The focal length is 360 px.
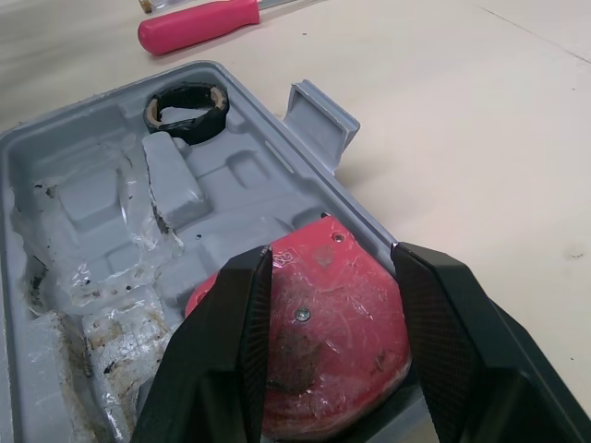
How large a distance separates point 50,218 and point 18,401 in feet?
0.278

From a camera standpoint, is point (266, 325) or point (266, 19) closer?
point (266, 325)

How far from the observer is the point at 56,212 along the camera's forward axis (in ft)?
0.536

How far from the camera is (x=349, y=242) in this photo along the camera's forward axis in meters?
0.117

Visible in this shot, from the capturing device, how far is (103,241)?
0.501 feet

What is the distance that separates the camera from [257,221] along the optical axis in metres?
0.135

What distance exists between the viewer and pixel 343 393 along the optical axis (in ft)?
0.290

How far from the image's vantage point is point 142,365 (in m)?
0.115

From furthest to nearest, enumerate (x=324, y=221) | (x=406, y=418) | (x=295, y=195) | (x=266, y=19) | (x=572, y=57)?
(x=266, y=19)
(x=572, y=57)
(x=295, y=195)
(x=324, y=221)
(x=406, y=418)

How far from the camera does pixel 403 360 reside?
3.63 inches

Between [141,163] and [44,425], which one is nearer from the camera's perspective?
[44,425]

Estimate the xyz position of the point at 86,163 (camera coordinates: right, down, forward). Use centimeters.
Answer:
(-10.9, -3.2, 18.5)

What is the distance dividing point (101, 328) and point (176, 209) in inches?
1.98

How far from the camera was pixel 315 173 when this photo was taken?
149 mm

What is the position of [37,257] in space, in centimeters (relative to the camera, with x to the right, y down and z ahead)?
(-10.0, 1.3, 13.9)

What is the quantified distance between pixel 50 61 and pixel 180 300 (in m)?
0.270

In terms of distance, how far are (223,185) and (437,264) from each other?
0.106 m

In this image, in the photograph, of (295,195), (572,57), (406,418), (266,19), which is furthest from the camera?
(266,19)

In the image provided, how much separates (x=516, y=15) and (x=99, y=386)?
12.96 inches

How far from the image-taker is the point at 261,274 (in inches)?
3.68

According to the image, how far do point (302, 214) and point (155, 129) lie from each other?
0.290 feet

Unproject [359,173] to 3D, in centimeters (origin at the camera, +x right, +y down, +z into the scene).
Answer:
(3.1, -2.6, 18.0)

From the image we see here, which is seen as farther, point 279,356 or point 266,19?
point 266,19
